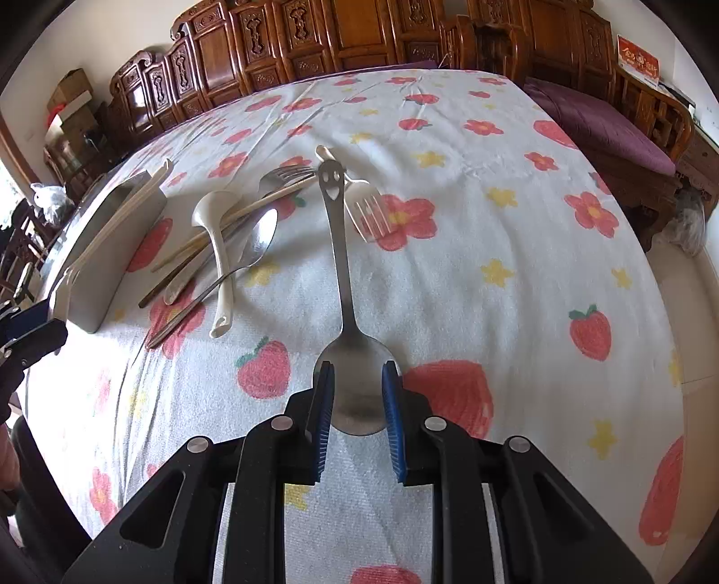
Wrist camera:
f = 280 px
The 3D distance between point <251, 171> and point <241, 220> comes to 87 mm.
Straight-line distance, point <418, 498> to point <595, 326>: 136 mm.
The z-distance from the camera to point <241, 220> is 214 mm.
